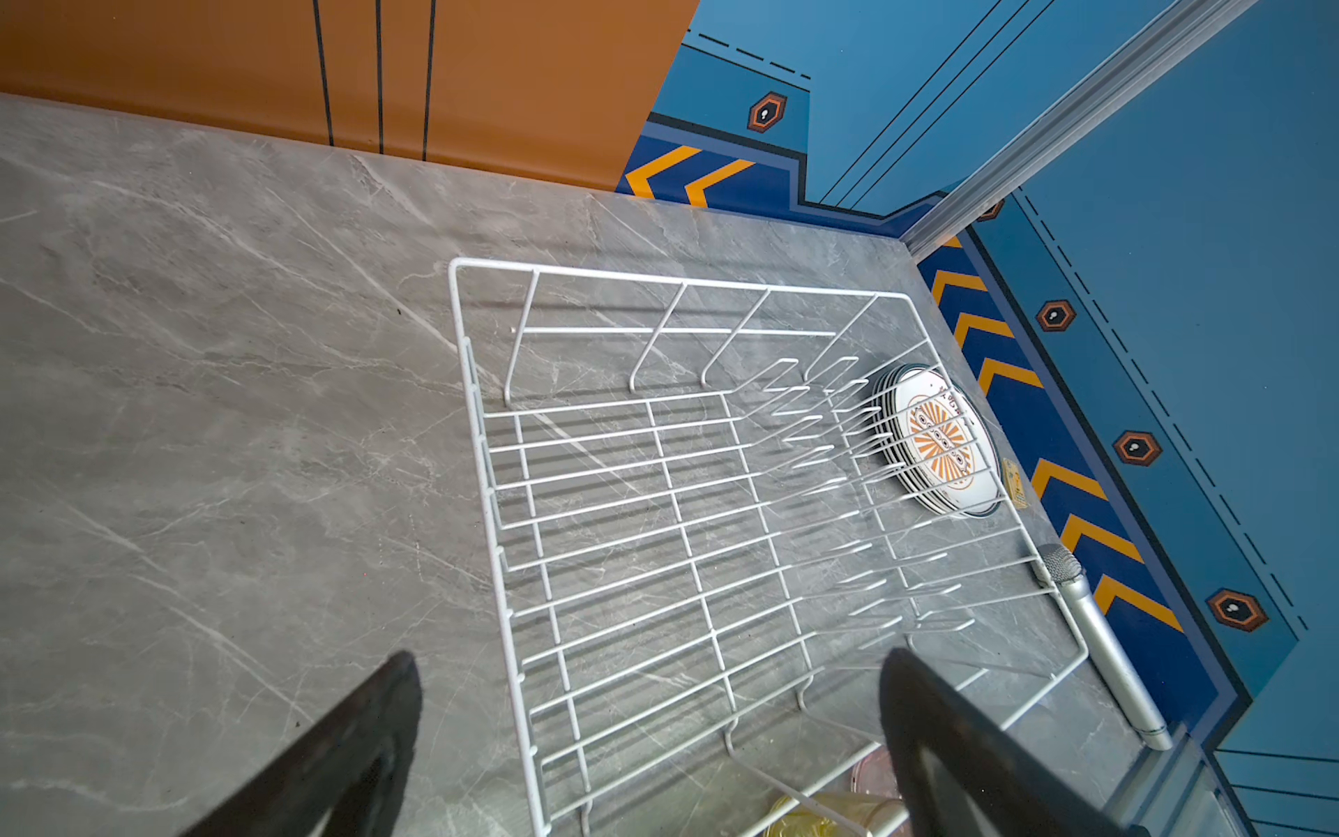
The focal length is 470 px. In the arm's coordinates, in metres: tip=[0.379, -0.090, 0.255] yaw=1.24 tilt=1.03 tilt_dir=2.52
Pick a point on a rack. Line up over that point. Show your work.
Rack: pixel (718, 559)
Where the gripper would land: (515, 686)
Error right in the picture ≈ 0.181 m
Error up in the picture ≈ 0.088 m
Picture right, in the arm's axes = (cos(yaw), sin(yaw)) = (cos(1.24), sin(1.24)) = (0.325, 0.946)
Picture up, in the arm's axes = (-sin(yaw), cos(yaw)) = (-0.946, 0.325)
Move = error right · picture right + error up · picture up = 0.181 · (0.325, 0.946) + 0.088 · (-0.946, 0.325) = (-0.024, 0.200) m
Goal = tip + move = (0.379, -0.090) + (-0.024, 0.200) = (0.355, 0.110) m
Distance to move = √((-0.024)² + 0.200²) = 0.201 m
Already lined up (within 0.02 m)? 0.201 ≥ 0.02, so no
